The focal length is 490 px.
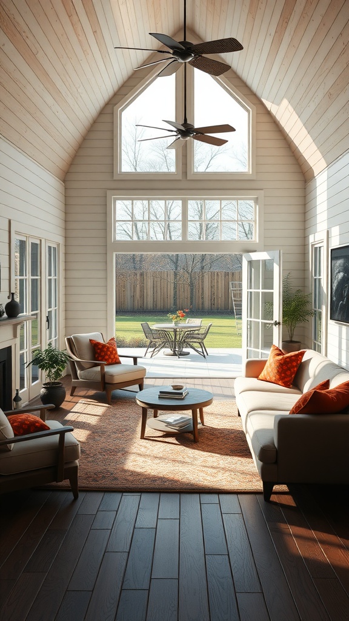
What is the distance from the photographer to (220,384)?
7305 millimetres

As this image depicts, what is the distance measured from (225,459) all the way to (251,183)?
4.94m

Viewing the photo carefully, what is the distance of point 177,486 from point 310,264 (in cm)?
475

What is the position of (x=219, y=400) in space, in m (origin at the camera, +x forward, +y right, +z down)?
(6.29, 0.58, 1.15)

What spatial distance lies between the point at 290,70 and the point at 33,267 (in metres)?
3.97

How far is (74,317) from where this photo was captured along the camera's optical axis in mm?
7977

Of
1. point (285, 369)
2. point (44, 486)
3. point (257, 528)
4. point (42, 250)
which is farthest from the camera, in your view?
point (42, 250)

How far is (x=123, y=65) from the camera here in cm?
723

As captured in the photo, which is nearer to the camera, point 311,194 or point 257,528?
point 257,528

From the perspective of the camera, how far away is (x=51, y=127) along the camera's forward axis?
20.5 feet

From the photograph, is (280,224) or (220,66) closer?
(220,66)

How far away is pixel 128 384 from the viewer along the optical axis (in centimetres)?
641

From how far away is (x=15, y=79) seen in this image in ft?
15.7

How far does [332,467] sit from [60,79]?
5060mm

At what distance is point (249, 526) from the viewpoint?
10.0ft

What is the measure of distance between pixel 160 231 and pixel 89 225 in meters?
1.15

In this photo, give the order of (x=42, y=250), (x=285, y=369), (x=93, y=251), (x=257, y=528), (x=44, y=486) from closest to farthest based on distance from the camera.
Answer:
1. (x=257, y=528)
2. (x=44, y=486)
3. (x=285, y=369)
4. (x=42, y=250)
5. (x=93, y=251)

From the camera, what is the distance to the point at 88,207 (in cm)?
788

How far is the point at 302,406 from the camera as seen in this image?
11.3ft

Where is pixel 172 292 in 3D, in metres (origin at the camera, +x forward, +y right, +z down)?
(15.05, -0.05, -0.55)

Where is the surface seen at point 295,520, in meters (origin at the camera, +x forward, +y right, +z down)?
(3.12, 0.77, 1.33)

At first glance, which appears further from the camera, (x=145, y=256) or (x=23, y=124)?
(x=145, y=256)

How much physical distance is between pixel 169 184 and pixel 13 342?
3791 mm
